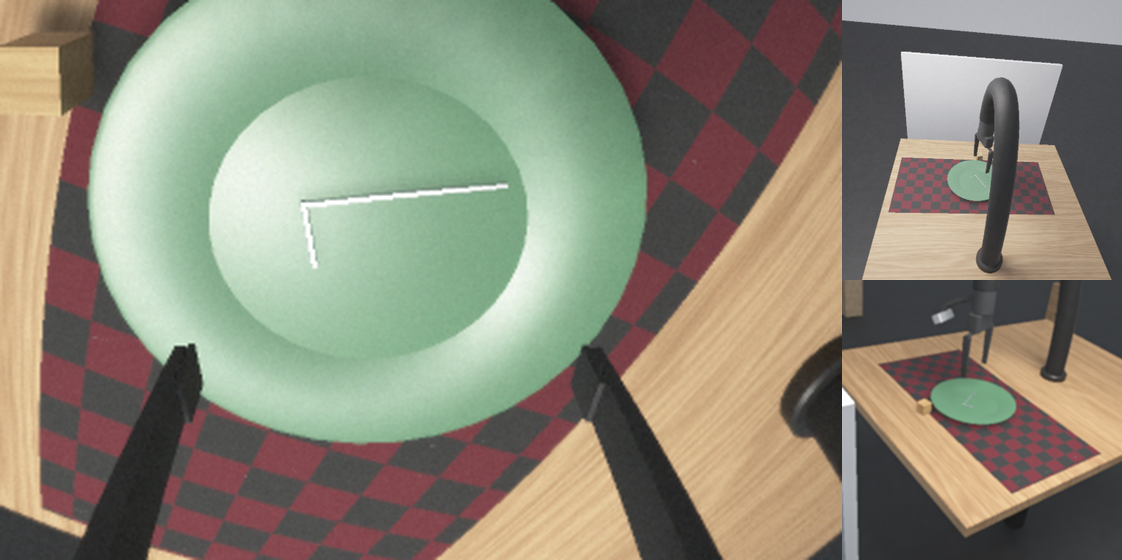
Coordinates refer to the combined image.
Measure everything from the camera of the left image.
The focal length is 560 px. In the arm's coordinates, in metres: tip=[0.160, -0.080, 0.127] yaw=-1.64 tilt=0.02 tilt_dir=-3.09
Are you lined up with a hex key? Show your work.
Hex key: at (382, 196)
Where the gripper would land: (379, 204)
Offset right in the image ≈ 0.001 m
Offset up in the image ≈ 0.005 m
Image right, in the arm's axes = (cos(yaw), sin(yaw)) = (cos(-1.64), sin(-1.64)) = (-0.069, -0.998)
Image up, in the arm's axes = (-sin(yaw), cos(yaw)) = (0.998, -0.069)
Move = offset right × image right + offset up × image up = 0.001 × (-0.069, -0.998) + 0.005 × (0.998, -0.069) = (0.005, -0.001) m
Goal = tip + move = (0.160, -0.080) + (0.005, -0.001) = (0.165, -0.081) m
Distance to move = √(0.005² + (-0.001)²) = 0.005 m
Lined up (within 0.02 m)? 0.005 < 0.02, so yes
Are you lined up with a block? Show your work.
Block: at (46, 74)
Where the gripper would land: (379, 204)
Offset right in the image ≈ -0.123 m
Offset up in the image ≈ 0.067 m
Image right, in the arm's axes = (cos(yaw), sin(yaw)) = (cos(-1.64), sin(-1.64)) = (-0.069, -0.998)
Image up, in the arm's axes = (-sin(yaw), cos(yaw)) = (0.998, -0.069)
Move = offset right × image right + offset up × image up = -0.123 × (-0.069, -0.998) + 0.067 × (0.998, -0.069) = (0.075, 0.118) m
Goal = tip + move = (0.160, -0.080) + (0.075, 0.118) = (0.235, 0.038) m
Distance to move = √(0.075² + 0.118²) = 0.140 m
Lined up (within 0.02 m)? 0.140 ≥ 0.02, so no
